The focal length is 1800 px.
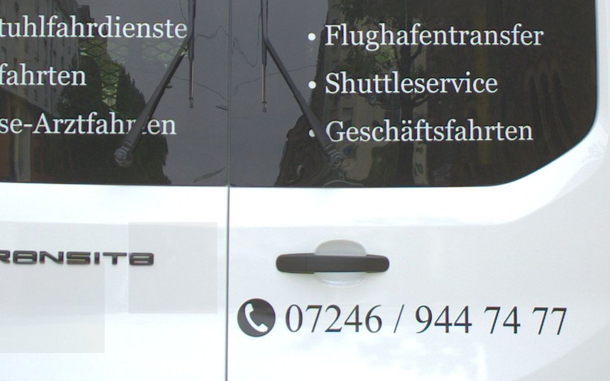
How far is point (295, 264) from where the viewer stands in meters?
3.79

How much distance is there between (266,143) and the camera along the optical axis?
376cm

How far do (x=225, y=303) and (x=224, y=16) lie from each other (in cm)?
59

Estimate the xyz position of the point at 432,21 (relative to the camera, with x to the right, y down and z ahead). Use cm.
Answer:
(27, -35, 379)

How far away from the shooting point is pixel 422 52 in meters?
3.83

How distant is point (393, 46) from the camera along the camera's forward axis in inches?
155

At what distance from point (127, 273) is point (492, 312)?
0.77 metres

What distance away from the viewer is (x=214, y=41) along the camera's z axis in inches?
148

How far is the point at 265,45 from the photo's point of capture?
12.9 ft

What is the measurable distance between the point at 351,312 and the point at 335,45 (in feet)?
1.89

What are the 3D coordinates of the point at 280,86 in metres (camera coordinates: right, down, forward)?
(-0.05, -0.21, 3.73)

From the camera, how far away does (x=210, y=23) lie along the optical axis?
12.4 ft

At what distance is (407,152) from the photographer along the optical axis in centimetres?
382

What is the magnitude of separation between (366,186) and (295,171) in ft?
0.55

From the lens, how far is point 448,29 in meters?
3.79

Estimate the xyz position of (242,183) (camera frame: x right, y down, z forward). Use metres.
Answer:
(-0.13, -0.01, 3.80)

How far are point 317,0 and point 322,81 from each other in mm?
172

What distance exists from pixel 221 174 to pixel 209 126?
0.14 meters
